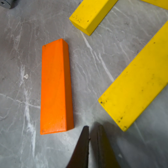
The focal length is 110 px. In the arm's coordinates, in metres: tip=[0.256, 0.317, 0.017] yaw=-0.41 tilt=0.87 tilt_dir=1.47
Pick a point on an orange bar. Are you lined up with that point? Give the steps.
Orange bar: pixel (56, 88)
Going straight down, the gripper lands at: (95, 130)
Gap right in the image ≈ -0.037 m
Gap up in the image ≈ 0.035 m
Image right, in the arm's axes = (cos(yaw), sin(yaw)) = (cos(-0.41), sin(-0.41)) = (0.917, -0.399)
Image up, in the arm's axes = (-sin(yaw), cos(yaw)) = (0.399, 0.917)
Move = gap right · image right + gap up · image up = -0.037 · (0.917, -0.399) + 0.035 · (0.399, 0.917) = (-0.020, 0.047) m
New position = tip + move = (0.256, 0.317) + (-0.020, 0.047) = (0.236, 0.364) m
Length of the move = √((-0.020)² + 0.047²) = 0.051 m
Lined up (within 0.02 m)? 0.051 ≥ 0.02, so no
